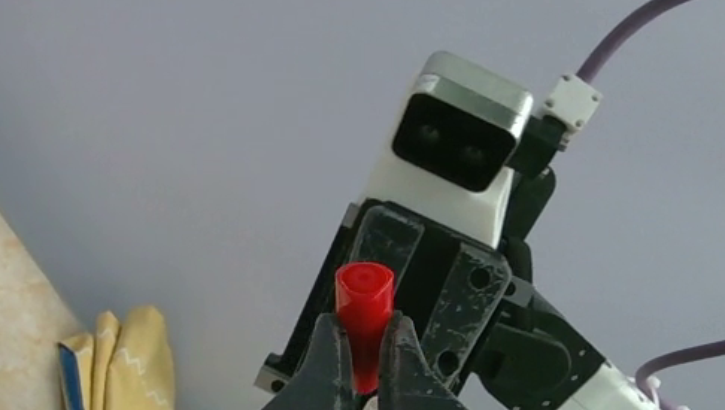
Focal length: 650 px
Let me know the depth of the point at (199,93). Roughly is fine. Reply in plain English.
About 737 mm.
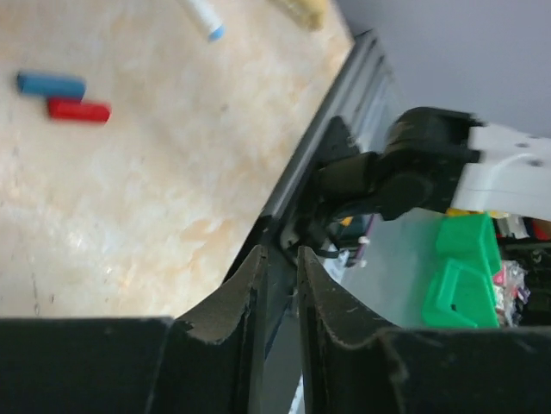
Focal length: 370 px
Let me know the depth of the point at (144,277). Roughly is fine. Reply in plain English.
About 240 mm.
